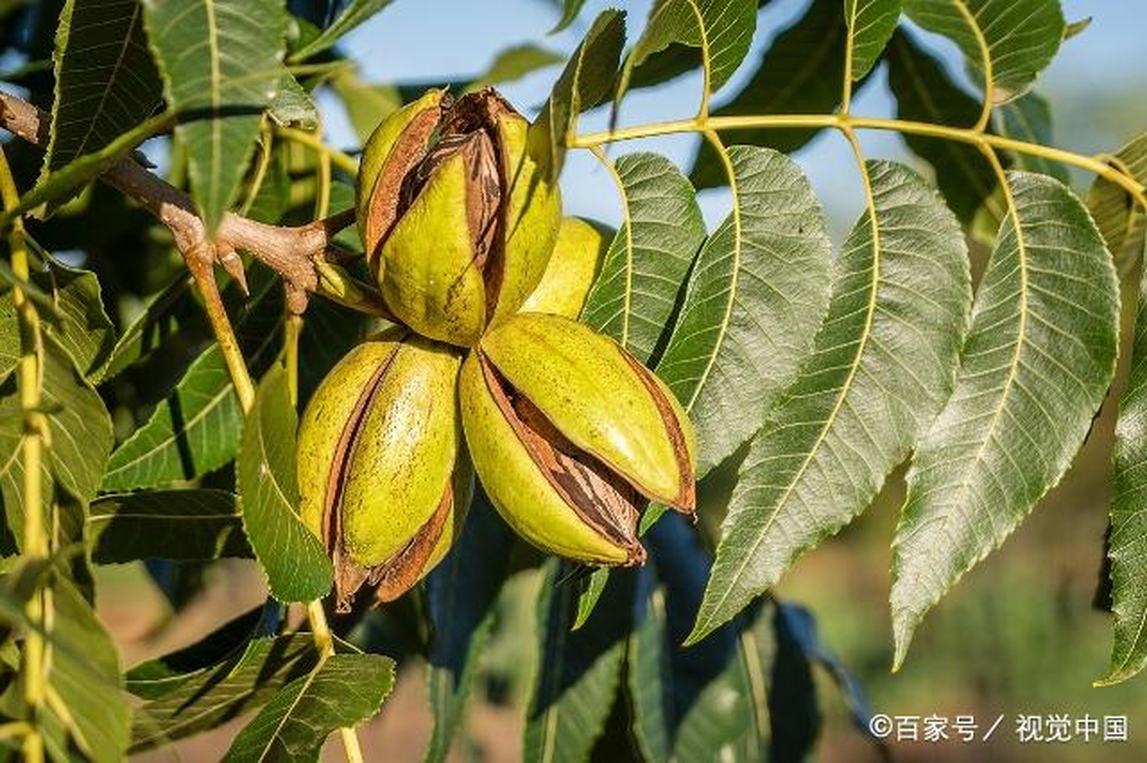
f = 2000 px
Depth of the green leaf at (1011,394) from the viewer in cm?
37.5 cm.
distance camera the yellow-green nut at (384,462)
Use cm.
Looks like 33.9 cm.
Say the depth of the point at (886,416). Use cm.
The camera is 36.9 cm from the point at (886,416).
I want to know how far the point at (871,398) is from the camera. Use cm.
It's 36.9 cm away.
Under 50 cm from the camera, the point at (327,491)? True or false?
true
Estimate how far from the lens the point at (827,378) is. Use cm.
It's about 36.9 cm away.
If you measured straight from the point at (827,378) to the yellow-green nut at (384,462) with a ruler, what would you get in cm?
About 8.6 cm apart.
Estimate the real-world distance between the green leaf at (1011,394) and the point at (871,398). Use cm.
roughly 2.7 cm
